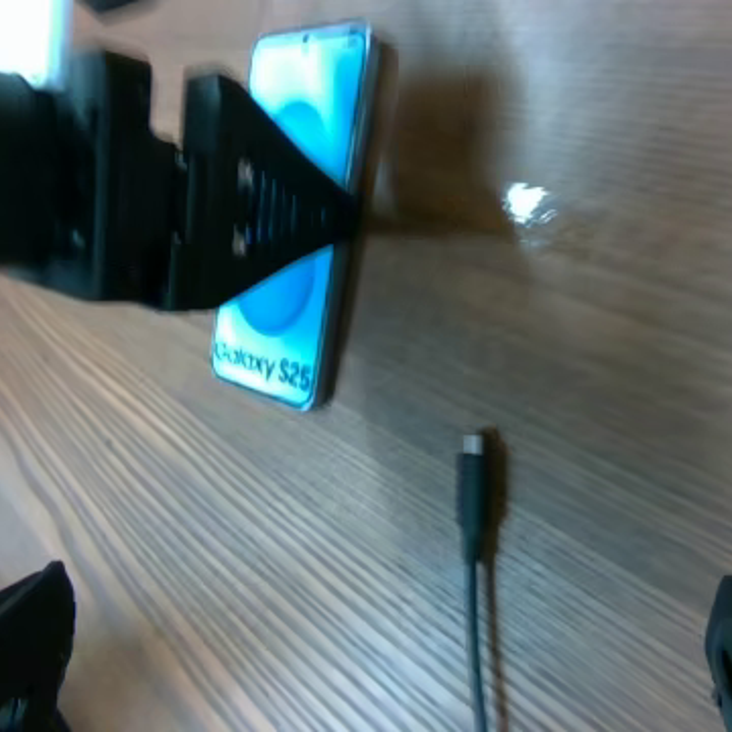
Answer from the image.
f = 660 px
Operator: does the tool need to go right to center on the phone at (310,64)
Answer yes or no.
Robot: No.
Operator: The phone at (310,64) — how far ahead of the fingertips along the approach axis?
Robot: 208 millimetres along the approach axis.
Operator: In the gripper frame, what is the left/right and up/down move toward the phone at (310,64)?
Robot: The gripper should go 33 millimetres left and 71 millimetres up.
